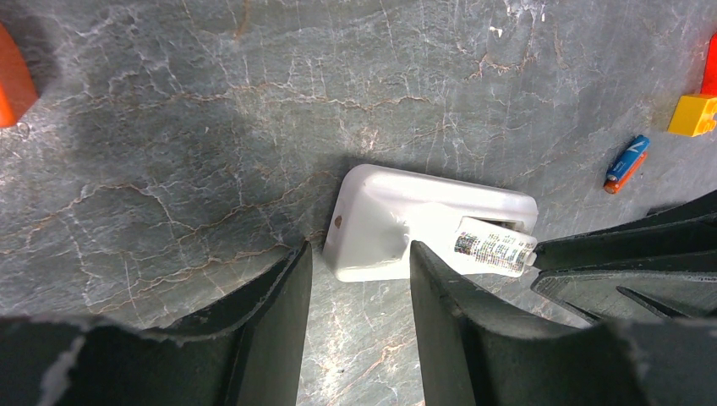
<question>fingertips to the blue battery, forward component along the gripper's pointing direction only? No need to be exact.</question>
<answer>123 mm.</answer>
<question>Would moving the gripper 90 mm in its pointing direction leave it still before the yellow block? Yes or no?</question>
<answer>Yes.</answer>
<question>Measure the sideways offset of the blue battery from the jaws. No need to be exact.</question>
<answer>Right 207 mm.</answer>
